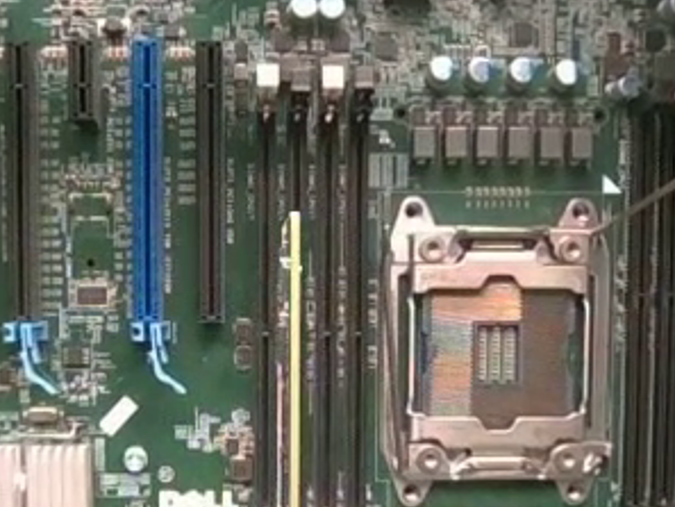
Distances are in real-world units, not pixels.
Euclidean the spot at pixel [603, 39]–the spot at pixel [253, 333]: 15 cm
the open processor socket at [492, 358] camera depth: 30 cm
the spot at pixel [623, 117] / the spot at pixel [671, 158] distance: 2 cm
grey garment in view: NO
